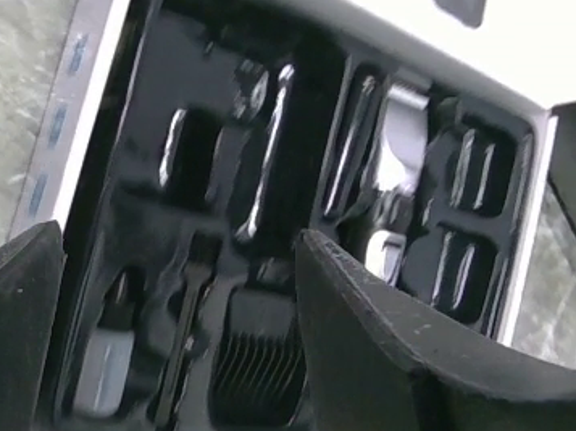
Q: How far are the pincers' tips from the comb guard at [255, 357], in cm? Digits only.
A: 14.7
